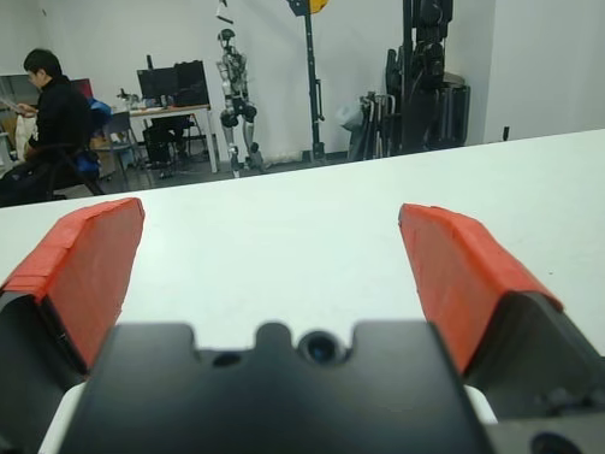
If you measured straight from pixel 284,254 to pixel 182,48 with a ruler, what would you get? (in cm) Number only.
Answer:
426.0
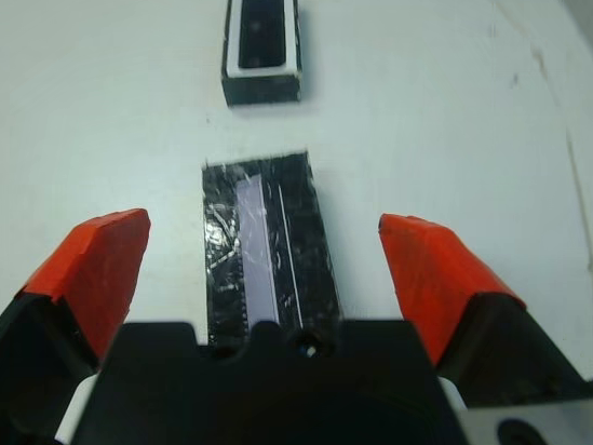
If you measured straight from pixel 431,95 to pixel 156,284 with a ruler, what would you get? (in cm) Number only.
Answer:
20.3
